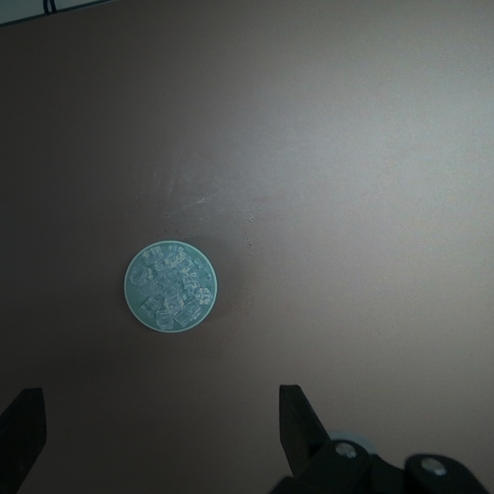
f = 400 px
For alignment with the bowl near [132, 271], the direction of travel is left.
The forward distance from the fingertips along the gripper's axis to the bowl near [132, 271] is 41.4 centimeters.
